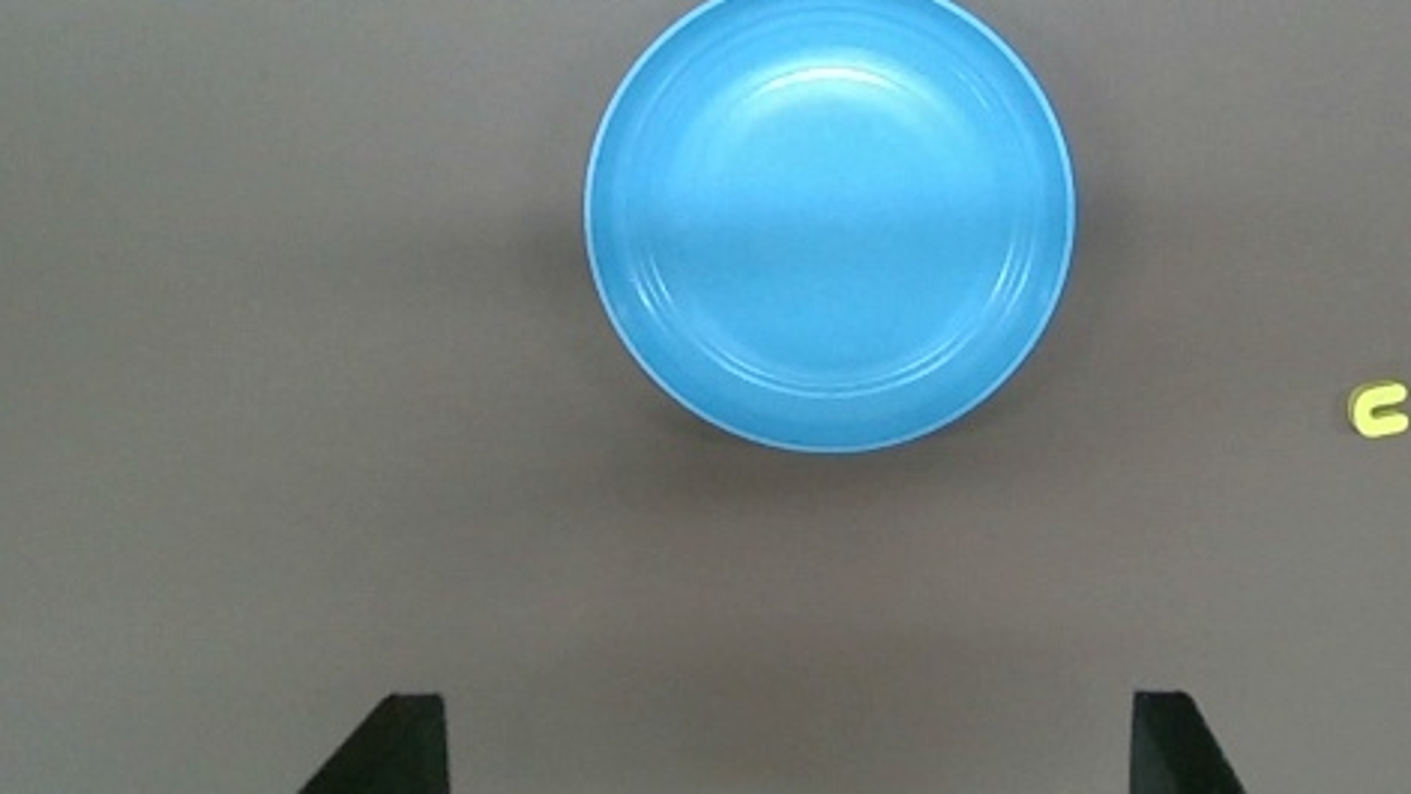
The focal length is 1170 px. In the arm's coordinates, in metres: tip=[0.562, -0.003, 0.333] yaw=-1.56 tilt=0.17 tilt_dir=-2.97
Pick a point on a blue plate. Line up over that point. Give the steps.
Blue plate: at (834, 199)
Going straight down, the gripper lands at: (817, 227)
Offset right in the image ≈ 0.008 m
Offset up in the image ≈ 0.011 m
Image right, in the arm's axes = (cos(yaw), sin(yaw)) = (cos(-1.56), sin(-1.56)) = (0.011, -1.000)
Image up, in the arm's axes = (-sin(yaw), cos(yaw)) = (1.000, 0.011)
Move = offset right × image right + offset up × image up = 0.008 × (0.011, -1.000) + 0.011 × (1.000, 0.011) = (0.011, -0.008) m
Goal = tip + move = (0.562, -0.003) + (0.011, -0.008) = (0.573, -0.011) m
Distance to move = √(0.011² + (-0.008)²) = 0.014 m
Lined up before moving (within 0.02 m)? 0.014 < 0.02, so yes
